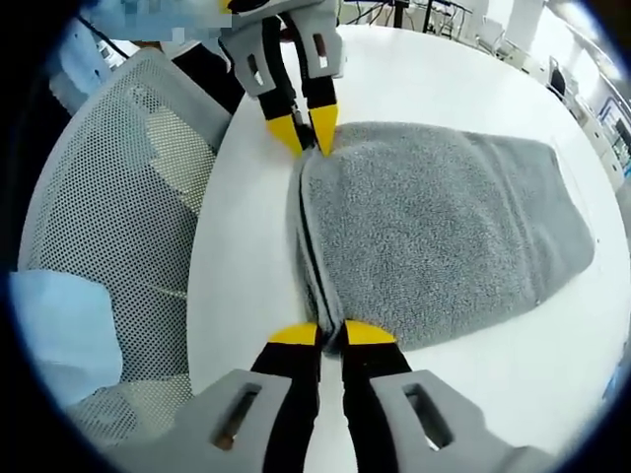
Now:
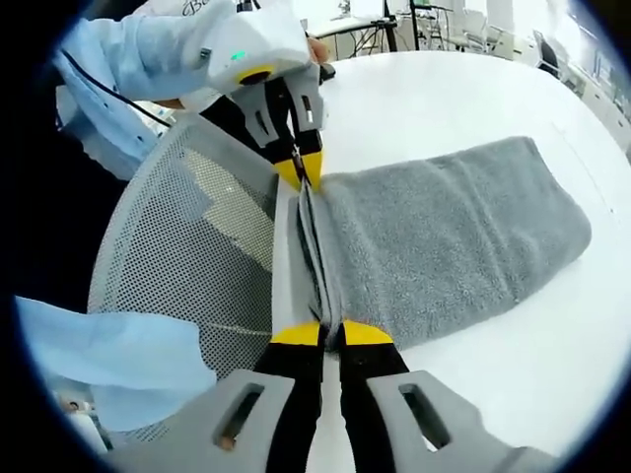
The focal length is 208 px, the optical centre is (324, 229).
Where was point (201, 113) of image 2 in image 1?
[179, 59]
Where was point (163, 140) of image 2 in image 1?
[115, 74]
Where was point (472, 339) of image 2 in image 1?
[432, 355]
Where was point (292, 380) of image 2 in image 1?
on the gripper
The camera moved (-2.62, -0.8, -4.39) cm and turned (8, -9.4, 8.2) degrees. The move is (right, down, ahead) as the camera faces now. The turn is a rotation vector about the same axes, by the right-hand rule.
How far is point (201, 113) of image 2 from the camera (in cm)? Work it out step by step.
Same point in image 1: (179, 59)
Lens distortion: too large to triangulate
Estimated depth: about 47.4 cm
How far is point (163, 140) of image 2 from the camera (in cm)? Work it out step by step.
Same point in image 1: (115, 74)
Lens distortion: too large to triangulate
Estimated depth: about 17.0 cm
